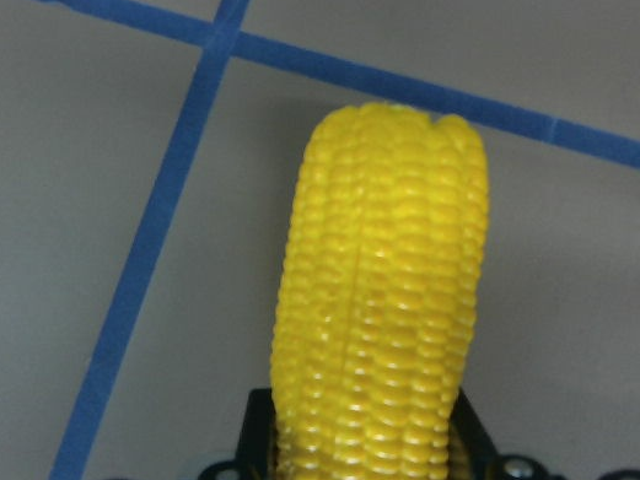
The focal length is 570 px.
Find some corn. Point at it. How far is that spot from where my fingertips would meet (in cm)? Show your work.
Where the fingertips would meet: at (353, 421), depth ≈ 16.0 cm
Corn: at (375, 313), depth ≈ 13.2 cm
Forward = object depth − fingertip depth = 13.2 − 16.0 = -2.8 cm
Right of the fingertips ≈ 0.3 cm
Down from the fingertips ≈ -3.6 cm
Total distance = √(forward² + right² + down²) = √((-2.8)² + 0.3² + (-3.6)²) = 4.6 cm
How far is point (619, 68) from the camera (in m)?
0.197
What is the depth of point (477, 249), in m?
0.140
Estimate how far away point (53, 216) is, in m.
0.192
